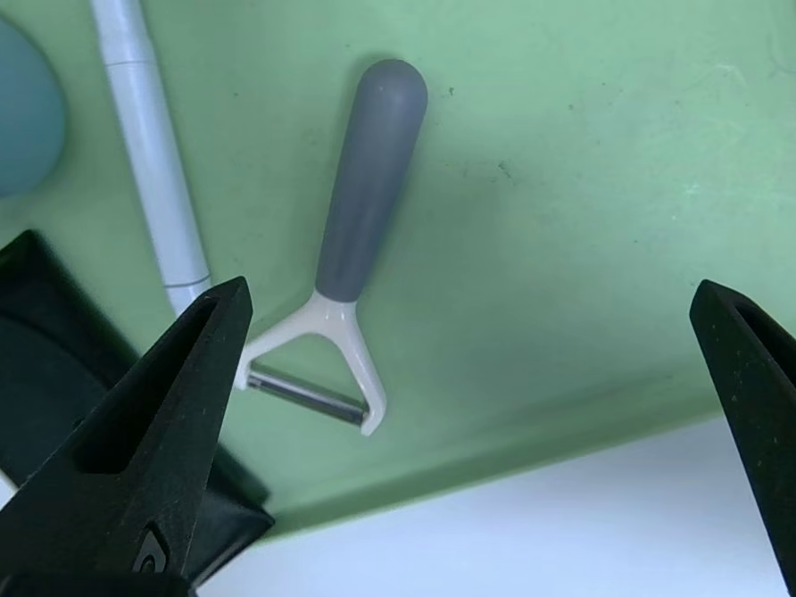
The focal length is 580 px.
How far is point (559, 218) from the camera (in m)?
0.213
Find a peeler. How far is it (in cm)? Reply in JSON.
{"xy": [388, 110], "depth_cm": 19.5}
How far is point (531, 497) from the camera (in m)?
0.256
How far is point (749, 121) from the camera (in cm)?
19.2
